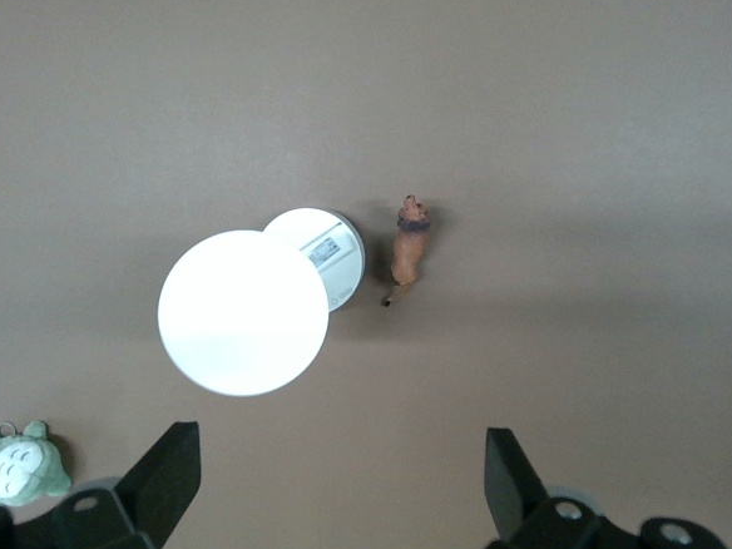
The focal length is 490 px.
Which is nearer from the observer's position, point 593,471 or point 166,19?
point 166,19

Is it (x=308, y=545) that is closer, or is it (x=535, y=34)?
(x=535, y=34)

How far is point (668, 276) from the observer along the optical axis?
0.530 metres

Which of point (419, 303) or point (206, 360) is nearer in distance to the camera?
point (206, 360)

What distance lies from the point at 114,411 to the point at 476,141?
54.8cm

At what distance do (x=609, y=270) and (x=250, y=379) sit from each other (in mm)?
408

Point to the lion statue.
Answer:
(409,247)

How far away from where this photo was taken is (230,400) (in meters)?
0.599

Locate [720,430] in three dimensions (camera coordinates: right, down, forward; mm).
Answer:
(413, 182, 556)

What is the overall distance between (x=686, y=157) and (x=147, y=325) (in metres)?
0.640

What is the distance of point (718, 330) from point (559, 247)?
0.204 metres

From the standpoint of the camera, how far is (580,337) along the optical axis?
21.65 inches

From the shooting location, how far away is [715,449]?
1.837 feet

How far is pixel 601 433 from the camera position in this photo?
22.33 inches

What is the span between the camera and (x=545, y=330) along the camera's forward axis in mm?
552

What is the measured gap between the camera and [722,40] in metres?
0.486

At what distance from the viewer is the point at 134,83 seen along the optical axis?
0.542 m

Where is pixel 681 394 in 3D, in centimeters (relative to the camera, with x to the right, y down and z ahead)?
(36.4, 13.8, 55.2)
